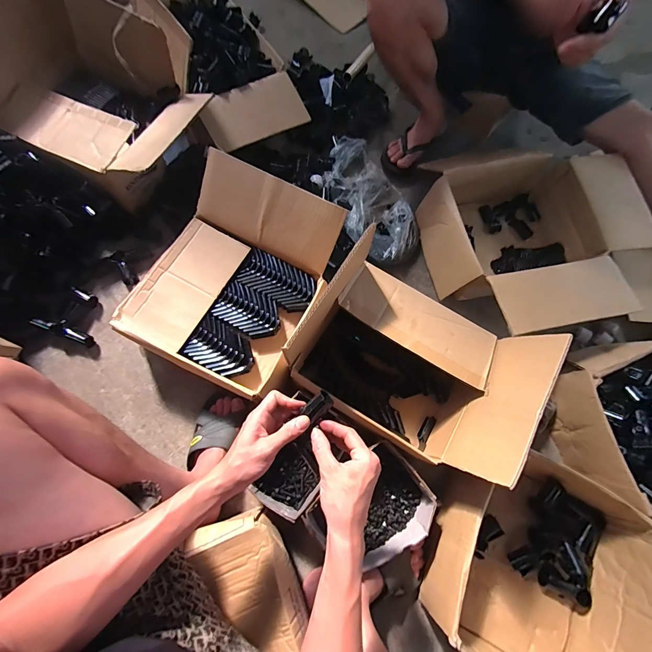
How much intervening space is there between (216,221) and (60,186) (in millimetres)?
349

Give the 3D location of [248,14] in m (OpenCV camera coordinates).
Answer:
(-0.249, -1.005, 1.043)

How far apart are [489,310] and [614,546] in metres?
0.508

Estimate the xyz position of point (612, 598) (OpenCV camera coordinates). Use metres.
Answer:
(0.506, 0.482, 0.571)

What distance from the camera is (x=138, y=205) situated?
2.642 ft

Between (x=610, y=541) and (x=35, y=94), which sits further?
(x=35, y=94)

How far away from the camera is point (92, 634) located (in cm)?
31.8

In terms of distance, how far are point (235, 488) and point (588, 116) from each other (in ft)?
3.671

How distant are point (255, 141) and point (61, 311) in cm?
60.1

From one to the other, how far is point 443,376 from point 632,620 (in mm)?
484

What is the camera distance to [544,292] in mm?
653

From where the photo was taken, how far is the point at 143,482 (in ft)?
1.461

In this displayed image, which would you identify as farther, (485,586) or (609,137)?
(609,137)

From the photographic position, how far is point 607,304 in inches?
25.94

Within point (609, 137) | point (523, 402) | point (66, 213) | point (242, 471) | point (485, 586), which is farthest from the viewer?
point (609, 137)

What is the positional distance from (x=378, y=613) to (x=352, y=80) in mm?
1255

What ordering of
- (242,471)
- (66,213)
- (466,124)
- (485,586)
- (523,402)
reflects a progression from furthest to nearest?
(466,124), (66,213), (485,586), (523,402), (242,471)

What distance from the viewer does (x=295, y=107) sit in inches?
32.85

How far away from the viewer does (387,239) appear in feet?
2.657

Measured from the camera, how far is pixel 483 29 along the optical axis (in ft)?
2.427

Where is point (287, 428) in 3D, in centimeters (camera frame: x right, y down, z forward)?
(-5.1, 13.5, 42.5)

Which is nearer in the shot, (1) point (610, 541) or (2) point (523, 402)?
(2) point (523, 402)

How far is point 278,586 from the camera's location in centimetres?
49.9
